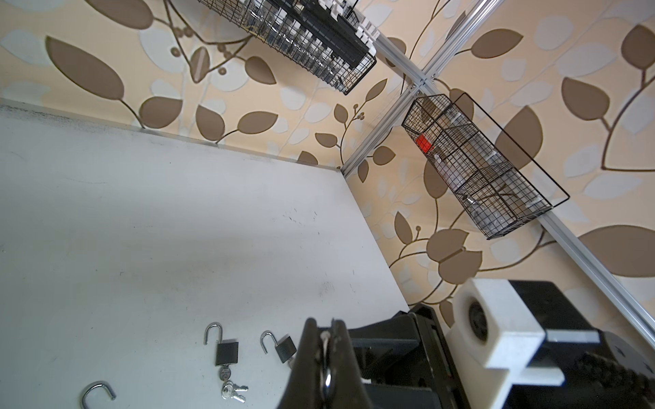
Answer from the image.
Looking through the camera, pixel (497, 122) is about 61 cm away.
The segment joining pixel (270, 140) and pixel (116, 251) has a length of 47 cm.
Looking through the camera, pixel (570, 19) is about 52 cm away.
For pixel (225, 142) versus pixel (134, 45), the deeper object is pixel (225, 142).
The scene depth at pixel (478, 104) is 62 cm.
From the look of it, pixel (270, 140) is 72 cm from the camera.
Along the camera's viewing axis, pixel (116, 251) is 36 cm out.
